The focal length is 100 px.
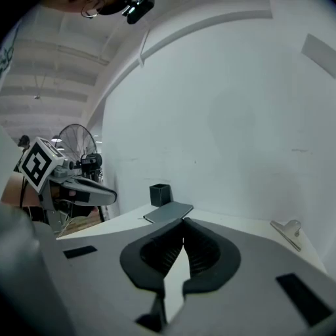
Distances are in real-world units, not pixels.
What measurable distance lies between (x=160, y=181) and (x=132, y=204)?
1.669 feet

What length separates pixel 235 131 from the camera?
369 millimetres

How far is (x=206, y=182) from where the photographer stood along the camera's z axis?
475 millimetres

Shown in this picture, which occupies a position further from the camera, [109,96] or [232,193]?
[109,96]

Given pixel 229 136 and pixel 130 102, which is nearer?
pixel 229 136

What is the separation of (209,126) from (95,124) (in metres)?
3.370

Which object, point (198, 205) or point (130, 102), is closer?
point (198, 205)

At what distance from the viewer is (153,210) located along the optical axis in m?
0.553

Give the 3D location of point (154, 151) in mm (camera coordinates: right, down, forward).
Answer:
(-102, -119, 707)

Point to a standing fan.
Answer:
[77, 146]

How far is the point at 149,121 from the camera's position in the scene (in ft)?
2.388

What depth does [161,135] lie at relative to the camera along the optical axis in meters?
0.651

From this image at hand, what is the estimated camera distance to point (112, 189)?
1.306m

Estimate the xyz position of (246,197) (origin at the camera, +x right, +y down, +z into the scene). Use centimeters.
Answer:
(35.0, 13.8, 35.4)

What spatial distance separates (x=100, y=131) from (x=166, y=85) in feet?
11.567

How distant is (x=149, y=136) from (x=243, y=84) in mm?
673

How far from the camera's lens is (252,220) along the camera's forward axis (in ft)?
1.059

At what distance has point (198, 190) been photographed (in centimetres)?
50.7
